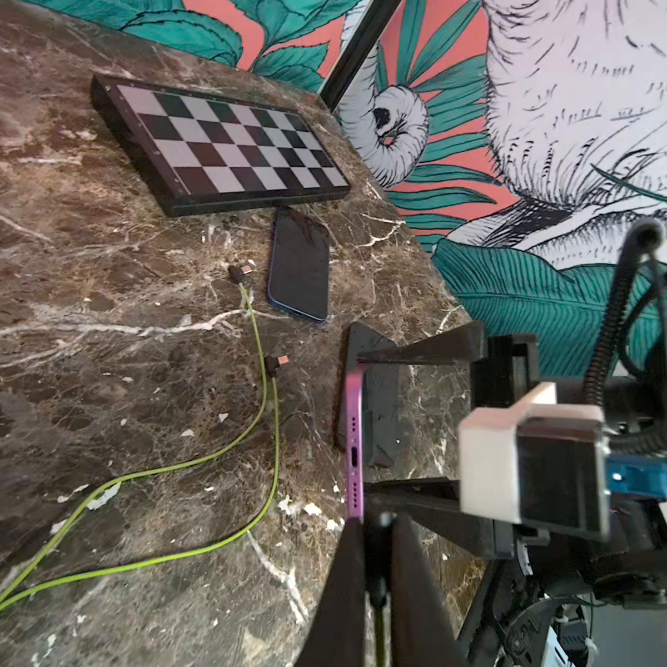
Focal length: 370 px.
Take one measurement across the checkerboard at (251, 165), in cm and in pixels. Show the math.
Real size ≈ 28.0 cm
Edges: (120, 142), (347, 182)
Size in the image = √((347 - 120)² + (182 - 142)²) = 230 px
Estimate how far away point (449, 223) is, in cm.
71.4
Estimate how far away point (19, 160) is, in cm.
29.4
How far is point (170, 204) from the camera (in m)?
0.35
